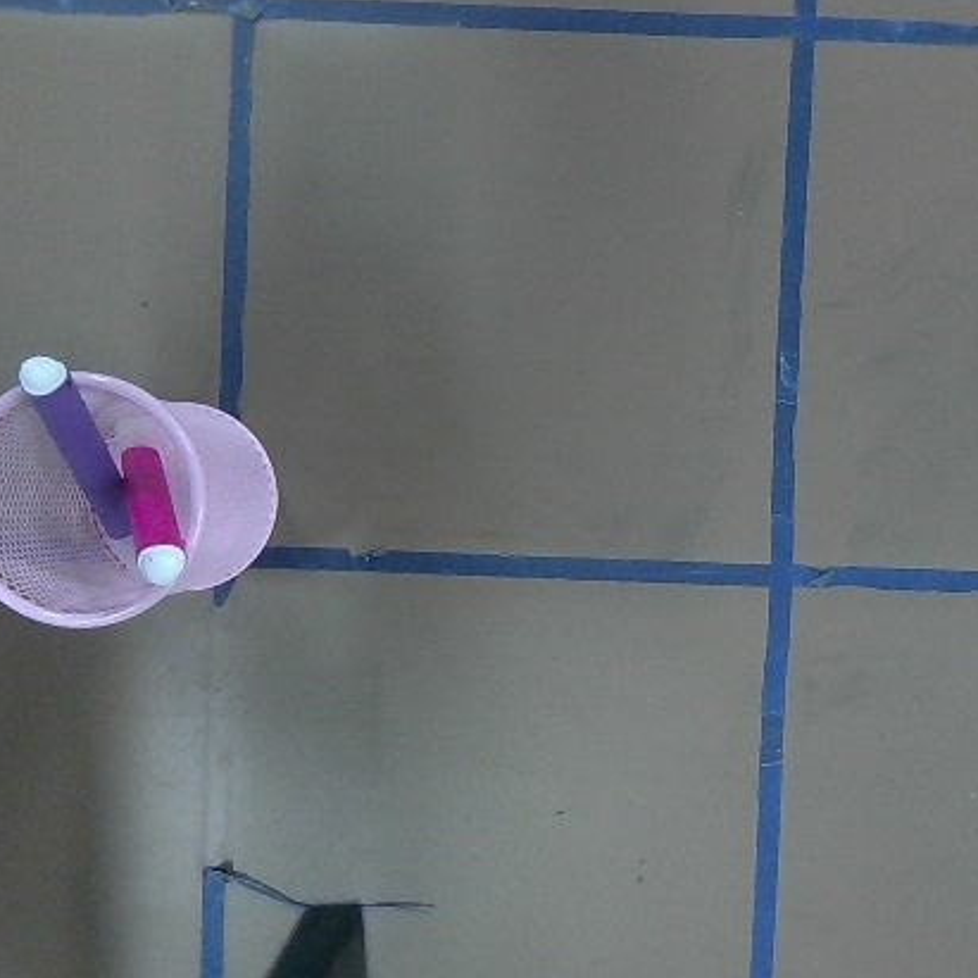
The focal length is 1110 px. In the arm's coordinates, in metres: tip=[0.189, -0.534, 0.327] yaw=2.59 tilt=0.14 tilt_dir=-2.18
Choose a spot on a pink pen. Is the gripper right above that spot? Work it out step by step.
Pink pen: at (146, 489)
Going straight down, the gripper lands at: (639, 671)
Gap right in the image ≈ -0.176 m
Gap up in the image ≈ 0.081 m
Image right, in the arm's axes = (cos(yaw), sin(yaw)) = (cos(2.59), sin(2.59)) = (-0.852, 0.524)
Image up, in the arm's axes = (-sin(yaw), cos(yaw)) = (-0.524, -0.852)
Move = gap right × image right + gap up × image up = -0.176 × (-0.852, 0.524) + 0.081 × (-0.524, -0.852) = (0.108, -0.161) m
Target = tip + move = (0.189, -0.534) + (0.108, -0.161) = (0.297, -0.695) m
Length of the move = √(0.108² + (-0.161)²) = 0.194 m
Lined up (within 0.02 m)? 0.194 ≥ 0.02, so no
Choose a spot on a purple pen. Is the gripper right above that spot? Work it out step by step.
Purple pen: at (46, 381)
Going straight down, the gripper lands at: (639, 671)
Gap right in the image ≈ -0.186 m
Gap up in the image ≈ 0.111 m
Image right, in the arm's axes = (cos(yaw), sin(yaw)) = (cos(2.59), sin(2.59)) = (-0.852, 0.524)
Image up, in the arm's axes = (-sin(yaw), cos(yaw)) = (-0.524, -0.852)
Move = gap right × image right + gap up × image up = -0.186 × (-0.852, 0.524) + 0.111 × (-0.524, -0.852) = (0.100, -0.192) m
Target = tip + move = (0.189, -0.534) + (0.100, -0.192) = (0.289, -0.726) m
Length of the move = √(0.100² + (-0.192)²) = 0.216 m
Lined up (within 0.02 m)? 0.216 ≥ 0.02, so no
